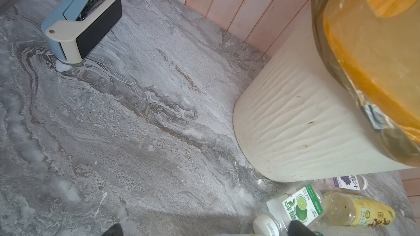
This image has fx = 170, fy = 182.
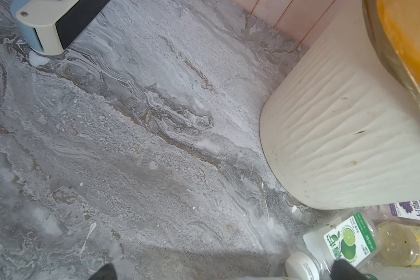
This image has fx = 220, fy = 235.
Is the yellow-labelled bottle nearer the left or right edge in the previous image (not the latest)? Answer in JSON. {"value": "right"}
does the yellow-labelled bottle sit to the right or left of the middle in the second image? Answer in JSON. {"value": "right"}
